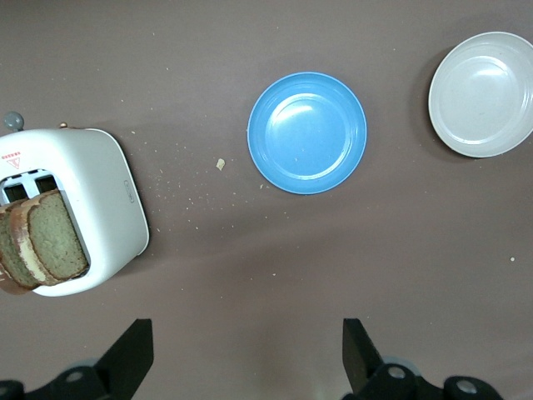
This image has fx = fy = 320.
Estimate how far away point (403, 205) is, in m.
0.585
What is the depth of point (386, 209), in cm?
58.6
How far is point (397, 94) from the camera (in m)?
0.548
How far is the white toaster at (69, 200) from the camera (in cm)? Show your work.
Actual span ≈ 21.3 cm
Edge pixels: (44, 129), (99, 284)
Span in the image = √((99 − 44)² + (284 − 129)²) = 164 px
Distance = focal length × actual span / span in the image = 320 × 21.3 / 164 = 41.6 cm
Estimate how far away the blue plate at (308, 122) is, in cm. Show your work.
Actual span ≈ 20.0 cm
Edge pixels: (306, 72), (306, 193)
Span in the image = 193 − 72 = 121 px
Distance = focal length × actual span / span in the image = 320 × 20.0 / 121 = 52.9 cm
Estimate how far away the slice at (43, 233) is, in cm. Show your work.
Actual span ≈ 10.2 cm
Edge pixels: (30, 200), (62, 281)
Span in the image = √((62 − 30)² + (281 − 200)²) = 87 px
Distance = focal length × actual span / span in the image = 320 × 10.2 / 87 = 37.5 cm
